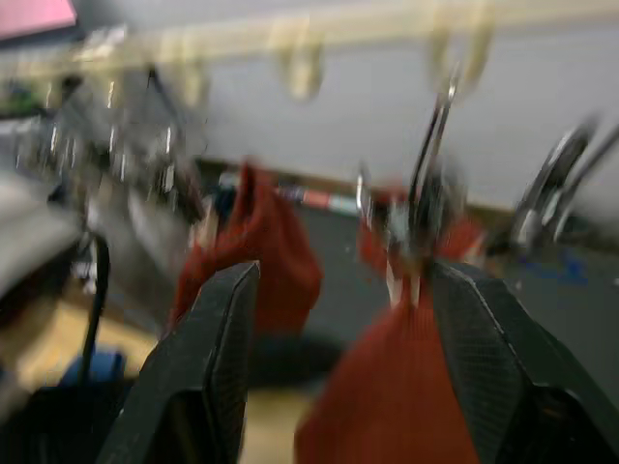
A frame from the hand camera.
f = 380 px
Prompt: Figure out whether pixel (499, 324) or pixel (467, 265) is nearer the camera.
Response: Pixel (499, 324), I think.

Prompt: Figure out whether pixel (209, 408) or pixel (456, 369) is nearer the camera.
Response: Pixel (209, 408), I think.

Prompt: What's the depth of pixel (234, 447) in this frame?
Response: Its depth is about 0.069m.

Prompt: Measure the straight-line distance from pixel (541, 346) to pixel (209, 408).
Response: Just about 0.056m.

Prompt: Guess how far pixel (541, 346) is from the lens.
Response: Close to 0.064m.

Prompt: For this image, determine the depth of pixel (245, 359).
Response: I'd say 0.078m.

